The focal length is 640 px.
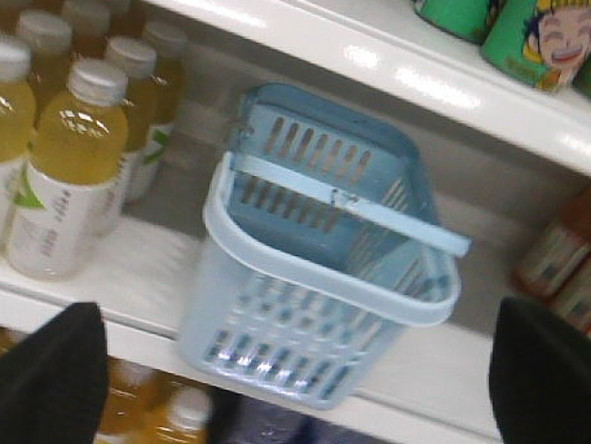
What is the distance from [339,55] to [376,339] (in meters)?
0.21

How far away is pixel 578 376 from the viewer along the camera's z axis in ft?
0.30

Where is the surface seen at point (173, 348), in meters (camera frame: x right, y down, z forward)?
(-0.100, 0.105, 0.538)

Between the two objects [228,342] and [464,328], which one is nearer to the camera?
[228,342]

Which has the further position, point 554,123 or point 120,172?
point 120,172

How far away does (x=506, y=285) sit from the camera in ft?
2.73

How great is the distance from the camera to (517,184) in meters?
0.86

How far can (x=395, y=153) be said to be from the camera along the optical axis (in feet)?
2.13

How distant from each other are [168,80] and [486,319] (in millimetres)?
451

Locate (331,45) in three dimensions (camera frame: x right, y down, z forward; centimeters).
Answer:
(2.3, -11.0, 39.3)

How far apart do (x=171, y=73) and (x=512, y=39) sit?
1.010 ft

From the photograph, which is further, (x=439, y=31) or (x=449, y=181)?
(x=449, y=181)

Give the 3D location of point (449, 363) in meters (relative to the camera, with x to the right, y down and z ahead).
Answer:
(0.157, 0.144, 0.664)

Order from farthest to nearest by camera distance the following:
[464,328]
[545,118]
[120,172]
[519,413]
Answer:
[464,328] > [120,172] > [545,118] > [519,413]

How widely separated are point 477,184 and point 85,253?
0.54 m

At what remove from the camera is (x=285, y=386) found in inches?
20.63

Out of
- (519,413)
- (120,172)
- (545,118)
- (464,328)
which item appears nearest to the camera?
(519,413)

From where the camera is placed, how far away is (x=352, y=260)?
2.194ft

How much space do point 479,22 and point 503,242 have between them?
19.78 inches

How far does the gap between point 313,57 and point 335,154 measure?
0.28 m

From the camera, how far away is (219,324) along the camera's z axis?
1.588ft

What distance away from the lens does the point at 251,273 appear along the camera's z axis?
17.52 inches

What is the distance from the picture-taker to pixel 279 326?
1.574 ft
